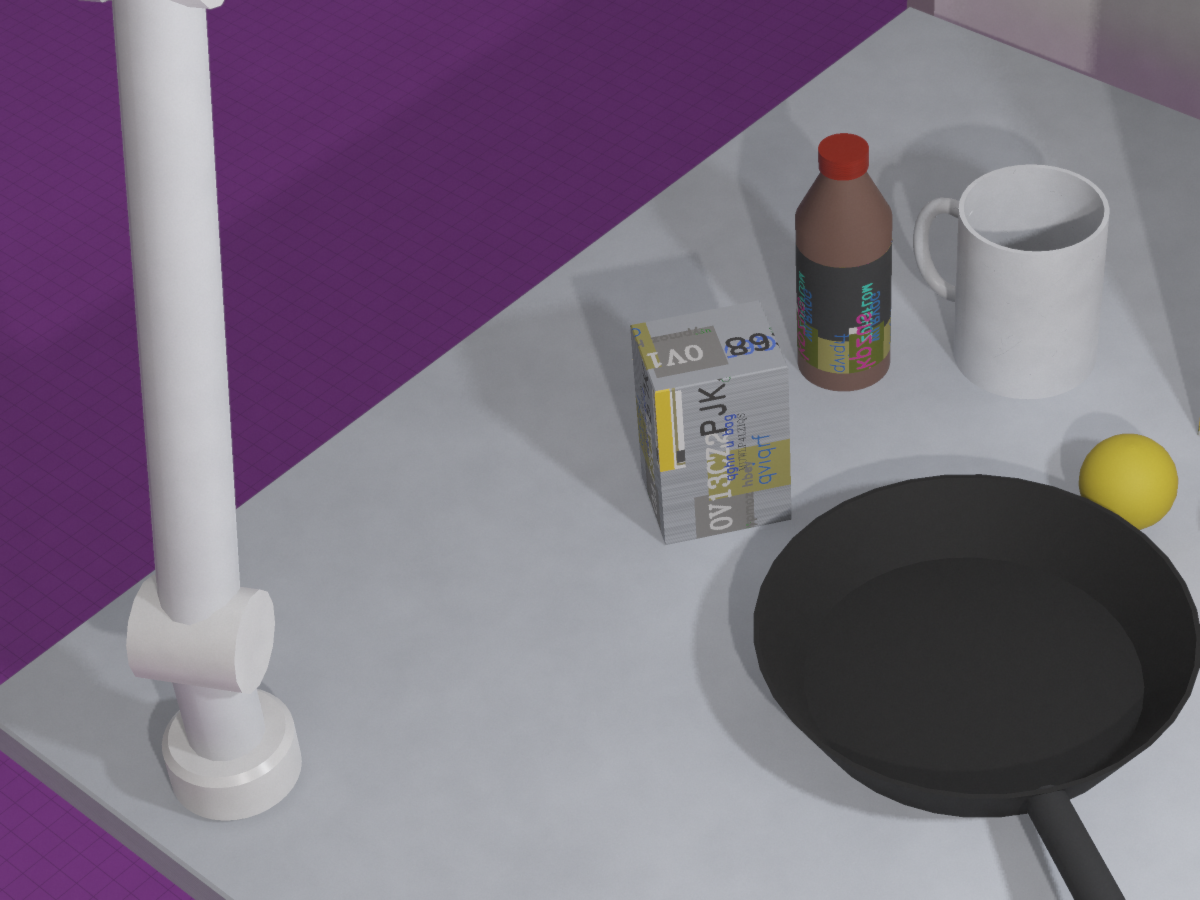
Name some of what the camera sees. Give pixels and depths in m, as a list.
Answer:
- bottle (843, 271): 1.482 m
- pan (980, 650): 1.373 m

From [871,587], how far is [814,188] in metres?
0.244

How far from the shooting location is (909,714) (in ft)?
4.402

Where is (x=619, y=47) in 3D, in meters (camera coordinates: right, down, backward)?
(0.027, -0.550, -3.363)

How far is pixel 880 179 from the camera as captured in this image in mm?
1708

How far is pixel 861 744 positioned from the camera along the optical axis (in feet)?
4.359

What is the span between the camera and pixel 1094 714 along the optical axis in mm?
1333

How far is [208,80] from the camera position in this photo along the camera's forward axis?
1.147 meters

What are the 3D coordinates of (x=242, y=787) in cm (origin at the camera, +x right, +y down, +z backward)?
(-18.9, 17.9, -130.4)

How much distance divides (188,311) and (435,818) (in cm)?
31.7

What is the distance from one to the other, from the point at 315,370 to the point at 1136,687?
169.3 cm

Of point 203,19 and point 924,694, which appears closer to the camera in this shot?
point 203,19

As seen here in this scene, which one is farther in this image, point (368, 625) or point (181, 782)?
point (368, 625)

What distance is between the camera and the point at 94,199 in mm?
3185

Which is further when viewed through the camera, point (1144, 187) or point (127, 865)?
point (127, 865)

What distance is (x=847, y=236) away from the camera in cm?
146.7

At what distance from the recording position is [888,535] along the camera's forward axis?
1.420 m

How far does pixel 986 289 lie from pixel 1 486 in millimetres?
1595
